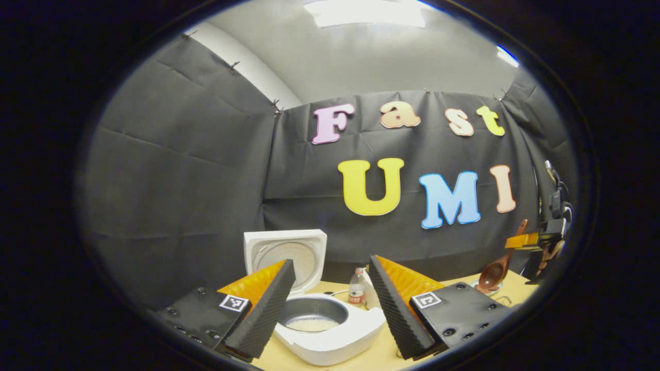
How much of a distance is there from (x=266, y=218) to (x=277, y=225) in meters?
0.100

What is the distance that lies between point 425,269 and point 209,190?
119.8 cm

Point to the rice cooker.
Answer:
[330,335]

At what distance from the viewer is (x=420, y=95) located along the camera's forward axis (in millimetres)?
861

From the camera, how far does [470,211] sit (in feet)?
2.099

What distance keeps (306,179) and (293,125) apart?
0.557m

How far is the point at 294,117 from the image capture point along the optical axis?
1236mm

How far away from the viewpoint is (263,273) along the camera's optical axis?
4.39 inches

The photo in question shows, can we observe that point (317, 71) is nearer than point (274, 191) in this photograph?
No

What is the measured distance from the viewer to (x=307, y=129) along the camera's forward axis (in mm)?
1143

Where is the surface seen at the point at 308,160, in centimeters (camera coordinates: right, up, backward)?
(-14.7, 20.5, -105.2)

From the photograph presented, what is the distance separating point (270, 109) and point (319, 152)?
2.341 ft

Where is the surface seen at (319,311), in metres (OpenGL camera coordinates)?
(-0.038, -0.500, -0.430)

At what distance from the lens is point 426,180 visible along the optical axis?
2.511ft

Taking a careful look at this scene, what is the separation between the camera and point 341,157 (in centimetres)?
97.5

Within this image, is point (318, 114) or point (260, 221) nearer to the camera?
point (260, 221)

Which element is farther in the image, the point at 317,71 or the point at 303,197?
the point at 317,71

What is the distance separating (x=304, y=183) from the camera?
39.75 inches
